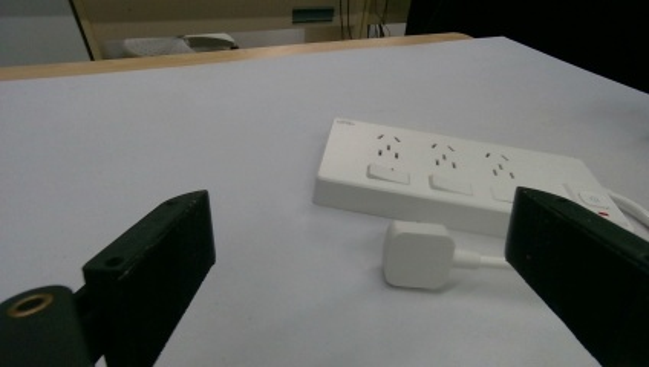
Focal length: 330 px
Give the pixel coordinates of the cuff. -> not found
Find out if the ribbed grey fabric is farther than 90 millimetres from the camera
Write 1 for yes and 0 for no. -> not in view
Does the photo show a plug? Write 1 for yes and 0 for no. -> 1
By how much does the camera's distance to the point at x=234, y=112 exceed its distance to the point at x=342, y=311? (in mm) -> 147
